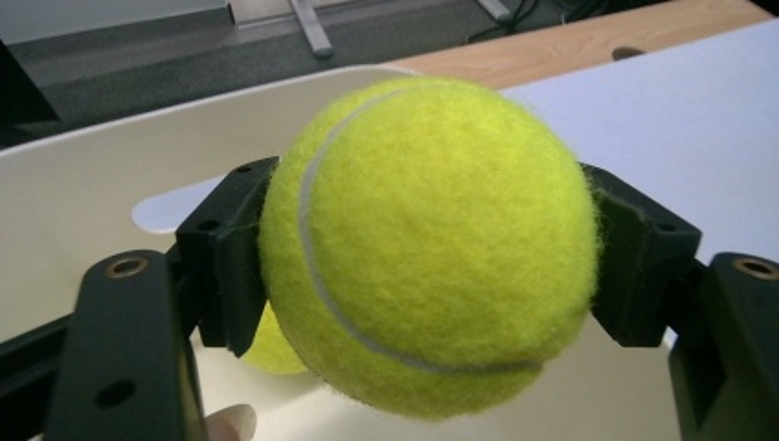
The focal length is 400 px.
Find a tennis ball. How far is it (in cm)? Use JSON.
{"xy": [429, 228], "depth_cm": 4.9}
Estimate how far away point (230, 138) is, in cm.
16.0
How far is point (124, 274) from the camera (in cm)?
7.0
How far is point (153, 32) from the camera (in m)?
1.512
